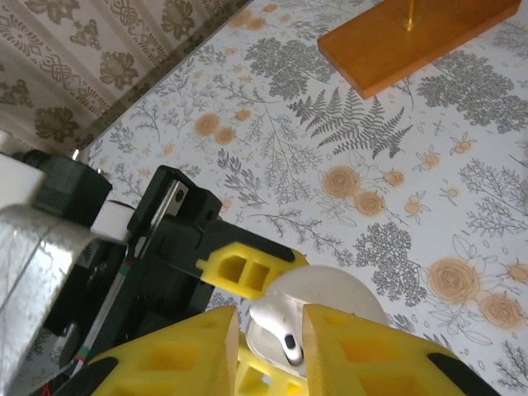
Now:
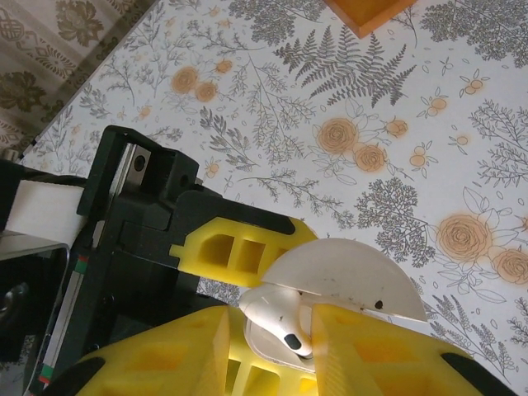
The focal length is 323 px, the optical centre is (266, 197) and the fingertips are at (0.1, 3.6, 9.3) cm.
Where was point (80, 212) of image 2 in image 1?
[129, 227]
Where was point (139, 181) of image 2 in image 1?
[177, 209]
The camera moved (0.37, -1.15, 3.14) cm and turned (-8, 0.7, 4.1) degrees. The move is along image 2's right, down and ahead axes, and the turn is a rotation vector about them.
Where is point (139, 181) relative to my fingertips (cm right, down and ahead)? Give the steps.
Same point in image 1: (177, 209)
Lens distortion: small
With the camera's turn undone = (177, 209) rotated by (8, -0.7, -4.1) degrees = (172, 170)
Disparity in x = 172 - 139 = 33 px
Pixels from centre = 172 - 266 = -94 px
Depth = (focal length · move right - pixels from centre · move ahead) / disparity = (323 · 0.37 - (-94) · 3.14) / 33 = (119.51 - (-295.16)) / 33 = 414.67 / 33 = 12.6 cm
Right of the camera = (x - centre x) · depth / focal length = (139 - 266) · 12.6 / 323 = -5.0 cm
Down from the camera = (y - centre y) · depth / focal length = (181 - 197) · 12.6 / 323 = -0.6 cm
From the fingertips = (right, down, depth) - fingertips = (-5.0, -0.6, 12.6) - (0.1, 3.6, 9.3) = (-5.1, -4.2, 3.3) cm
Would closing now pinch that exact spot? no
